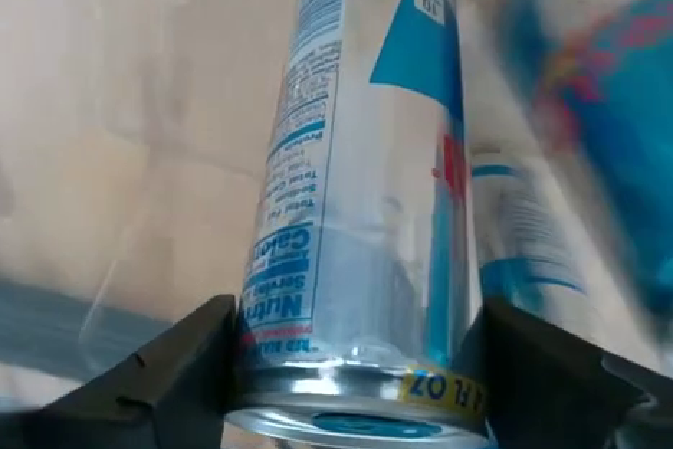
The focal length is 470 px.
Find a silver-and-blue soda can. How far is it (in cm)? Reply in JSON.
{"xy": [360, 363], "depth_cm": 7.7}
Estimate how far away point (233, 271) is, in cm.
27.4
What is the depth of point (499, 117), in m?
0.19
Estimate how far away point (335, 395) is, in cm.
7.6
